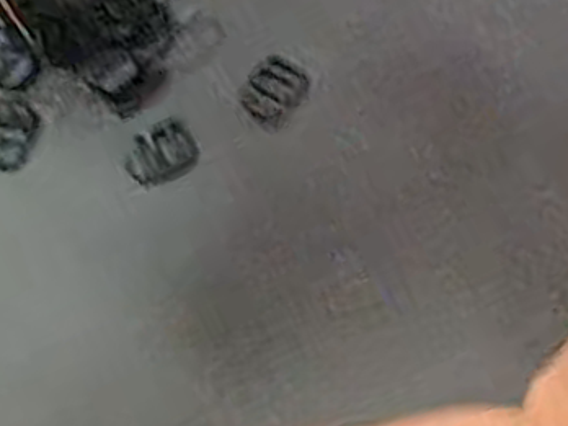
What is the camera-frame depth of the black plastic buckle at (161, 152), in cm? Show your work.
Edges: (126, 173), (194, 136)
Physical span across the line of sight ≈ 3.2 cm
Span in the image = √((194 - 126)² + (173 - 136)²) = 77 px
Focal length ≈ 1120 px
Depth = focal length × physical span / span in the image = 1120 × 3.2 / 77 = 46.5 cm
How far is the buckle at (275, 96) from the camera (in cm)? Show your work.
Edges: (299, 64), (249, 116)
Physical span across the line of sight ≈ 3.1 cm
Span in the image = √((299 - 249)² + (116 - 64)²) = 72 px
Depth = focal length × physical span / span in the image = 1120 × 3.1 / 72 = 48.2 cm
